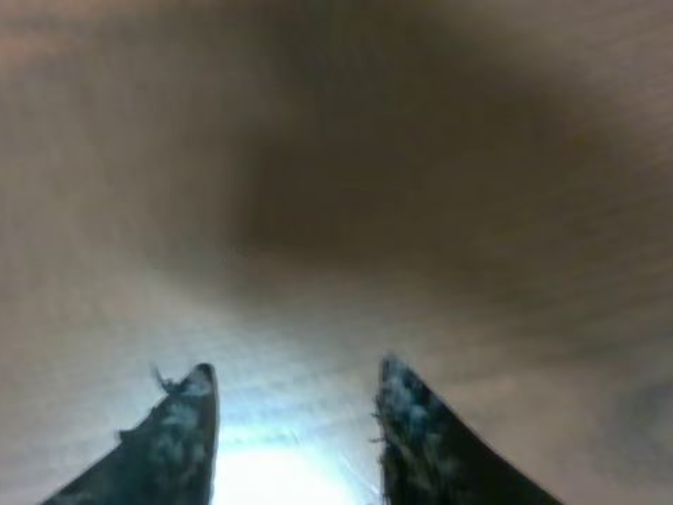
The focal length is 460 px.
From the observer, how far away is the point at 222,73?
17.1 cm

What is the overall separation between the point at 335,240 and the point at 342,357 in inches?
1.73

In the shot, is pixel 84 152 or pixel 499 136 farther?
pixel 499 136

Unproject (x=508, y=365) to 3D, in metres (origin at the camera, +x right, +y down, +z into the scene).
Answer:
(0.065, 0.043, 0.182)

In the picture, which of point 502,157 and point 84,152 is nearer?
point 84,152

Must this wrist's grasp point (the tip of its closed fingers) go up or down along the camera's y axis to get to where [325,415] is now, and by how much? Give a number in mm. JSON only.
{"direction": "down", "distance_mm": 27}

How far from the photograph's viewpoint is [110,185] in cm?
16.3

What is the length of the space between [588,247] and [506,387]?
0.208 ft

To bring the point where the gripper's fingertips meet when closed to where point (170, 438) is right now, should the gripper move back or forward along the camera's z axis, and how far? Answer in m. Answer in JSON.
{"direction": "back", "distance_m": 0.026}

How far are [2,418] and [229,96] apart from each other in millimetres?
147

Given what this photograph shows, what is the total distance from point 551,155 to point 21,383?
0.723 feet

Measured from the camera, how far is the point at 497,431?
0.590 ft

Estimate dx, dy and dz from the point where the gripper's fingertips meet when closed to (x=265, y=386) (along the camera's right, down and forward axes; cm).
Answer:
(-1.6, 1.6, 7.4)

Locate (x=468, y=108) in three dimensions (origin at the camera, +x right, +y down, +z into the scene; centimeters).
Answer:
(5.1, -5.6, 18.4)

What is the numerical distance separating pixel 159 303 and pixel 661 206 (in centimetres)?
20.0

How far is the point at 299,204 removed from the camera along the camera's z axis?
0.173m

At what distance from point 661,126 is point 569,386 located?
0.110 meters

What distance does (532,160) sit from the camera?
0.187 metres

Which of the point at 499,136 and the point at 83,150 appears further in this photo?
the point at 499,136

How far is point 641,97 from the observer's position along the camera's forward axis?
0.194 m

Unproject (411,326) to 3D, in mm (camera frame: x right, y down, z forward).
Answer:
(28, 28, 177)

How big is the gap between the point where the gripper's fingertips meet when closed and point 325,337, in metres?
0.078

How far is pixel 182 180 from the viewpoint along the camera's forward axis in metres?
0.167

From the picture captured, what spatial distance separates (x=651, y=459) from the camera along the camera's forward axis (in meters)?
0.188

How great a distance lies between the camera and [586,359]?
0.186 meters
